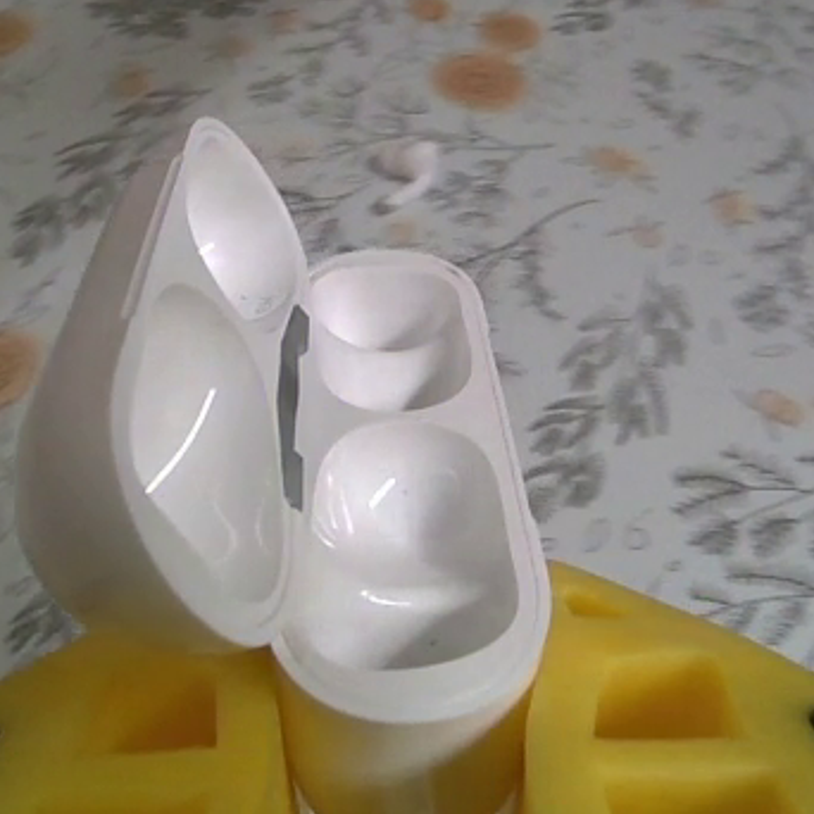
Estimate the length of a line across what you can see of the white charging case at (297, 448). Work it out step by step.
Real span ≈ 4.1 cm
Edges: (63, 327), (546, 578)
Span in pixels = √((546 - 63)² + (578 - 327)²) = 544 px
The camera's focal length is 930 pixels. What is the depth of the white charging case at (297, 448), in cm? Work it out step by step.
Depth = focal length × real span / span in pixels = 930 × 4.1 / 544 = 7.0 cm
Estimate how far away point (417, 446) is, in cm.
8.3
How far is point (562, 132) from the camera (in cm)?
36.9
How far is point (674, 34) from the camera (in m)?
0.422
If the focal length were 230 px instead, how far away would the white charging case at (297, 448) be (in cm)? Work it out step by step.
Depth = focal length × real span / span in pixels = 230 × 4.1 / 544 = 1.7 cm
